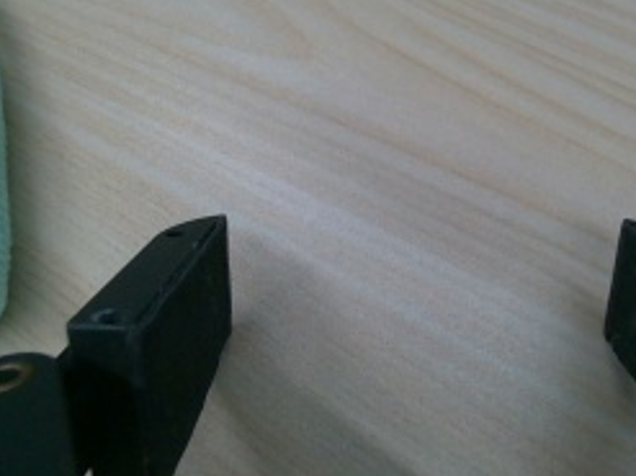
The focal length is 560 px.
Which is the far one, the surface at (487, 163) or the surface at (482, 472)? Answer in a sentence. The more distant is the surface at (487, 163).
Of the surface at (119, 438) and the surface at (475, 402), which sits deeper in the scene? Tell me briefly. The surface at (475, 402).
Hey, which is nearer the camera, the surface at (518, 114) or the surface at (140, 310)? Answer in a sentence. It looks like the surface at (140, 310) is nearer.
